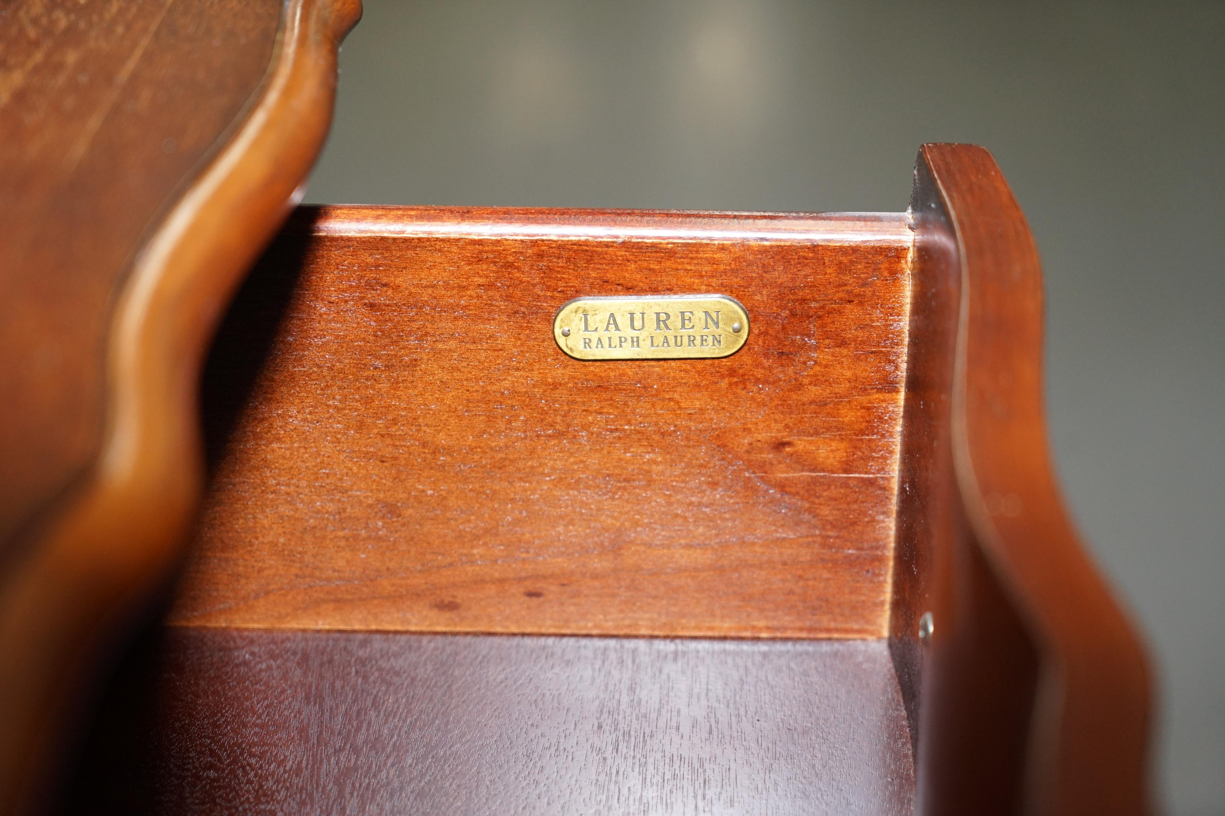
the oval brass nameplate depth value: 314 millimetres.
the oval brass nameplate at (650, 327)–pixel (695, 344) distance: 12 millimetres.
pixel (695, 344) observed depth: 314 millimetres.
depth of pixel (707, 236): 308 millimetres.
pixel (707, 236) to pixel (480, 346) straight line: 66 millimetres.
